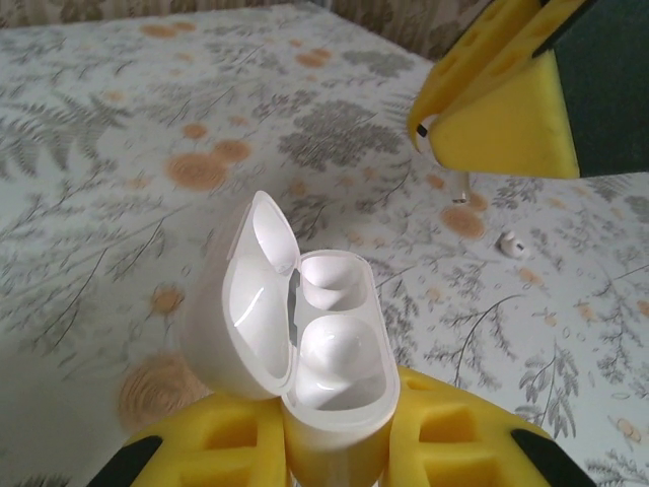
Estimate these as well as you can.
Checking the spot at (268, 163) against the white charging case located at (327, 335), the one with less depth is the white charging case located at (327, 335).
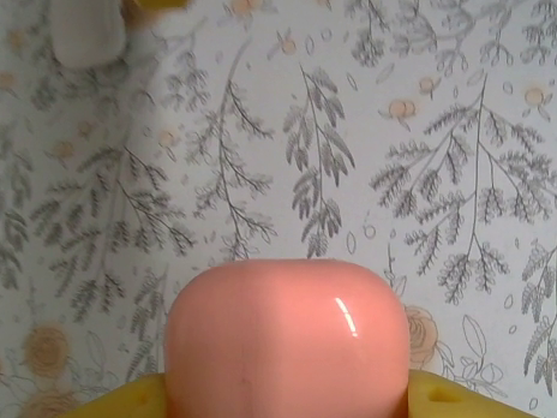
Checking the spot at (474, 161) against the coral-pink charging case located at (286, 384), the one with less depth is the coral-pink charging case located at (286, 384).
